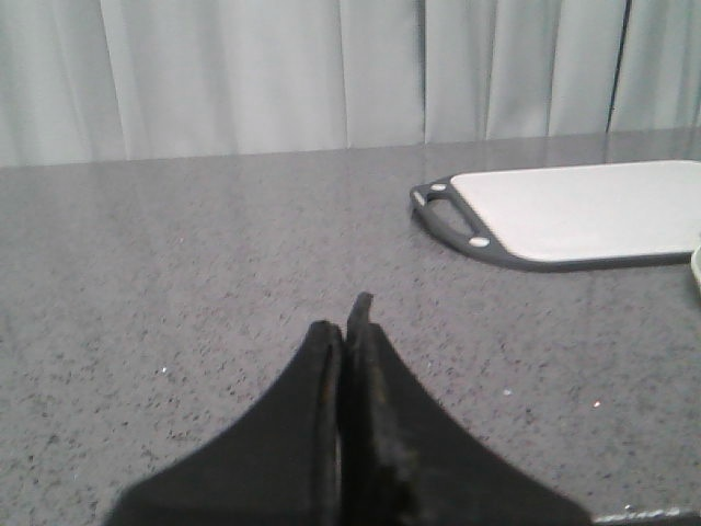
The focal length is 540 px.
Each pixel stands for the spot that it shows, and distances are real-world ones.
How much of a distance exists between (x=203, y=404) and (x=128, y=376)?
56 millimetres

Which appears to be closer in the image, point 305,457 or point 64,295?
point 305,457

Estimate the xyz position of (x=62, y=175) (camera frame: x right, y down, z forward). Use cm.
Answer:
(-37.6, -8.2, 70.7)

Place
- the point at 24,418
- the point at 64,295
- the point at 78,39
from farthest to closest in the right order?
the point at 78,39, the point at 64,295, the point at 24,418

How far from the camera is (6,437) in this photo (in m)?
0.268

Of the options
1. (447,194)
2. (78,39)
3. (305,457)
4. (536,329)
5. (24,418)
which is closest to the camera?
(305,457)

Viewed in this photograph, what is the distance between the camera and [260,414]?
8.0 centimetres

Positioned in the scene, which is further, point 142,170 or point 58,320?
point 142,170

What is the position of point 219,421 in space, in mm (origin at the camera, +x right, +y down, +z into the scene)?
(-66, 92, 272)

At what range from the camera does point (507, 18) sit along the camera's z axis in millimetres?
733

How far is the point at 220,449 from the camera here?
2.67 inches

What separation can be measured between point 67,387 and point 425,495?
30.1 cm

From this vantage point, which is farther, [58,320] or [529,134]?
[529,134]

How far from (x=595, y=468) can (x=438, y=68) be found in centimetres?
61.3

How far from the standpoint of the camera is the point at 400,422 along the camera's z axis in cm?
7.8

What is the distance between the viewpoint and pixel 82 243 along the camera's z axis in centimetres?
49.1

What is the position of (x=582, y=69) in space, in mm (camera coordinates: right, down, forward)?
(329, -241, 773)

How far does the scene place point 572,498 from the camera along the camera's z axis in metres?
0.223

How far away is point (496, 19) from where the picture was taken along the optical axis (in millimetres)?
732

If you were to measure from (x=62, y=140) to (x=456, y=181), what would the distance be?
1.776 ft

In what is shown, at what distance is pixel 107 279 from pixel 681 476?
0.390 metres

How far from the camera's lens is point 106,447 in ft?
0.852

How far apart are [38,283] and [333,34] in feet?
1.579
